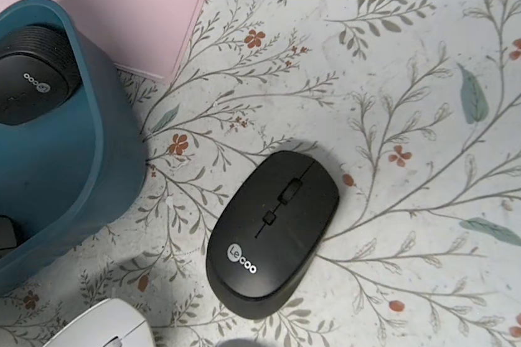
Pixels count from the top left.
is the black mouse at (271,232) thinner than 30 millimeters across
Return a boolean.
False
longest dimension the black mouse at (271,232)
97 millimeters.
Checking: how far is the black mouse at (271,232) from my camera right now?
239 millimeters.
